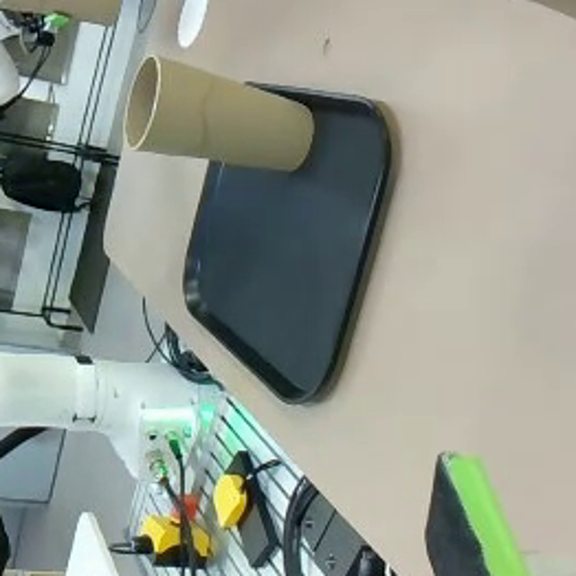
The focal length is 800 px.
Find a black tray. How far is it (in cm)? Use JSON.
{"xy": [282, 240], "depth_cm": 74.5}
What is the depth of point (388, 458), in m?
0.553
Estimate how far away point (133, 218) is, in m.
1.179
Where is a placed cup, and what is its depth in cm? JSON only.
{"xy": [194, 113], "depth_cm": 66.0}
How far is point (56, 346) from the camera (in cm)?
446.6
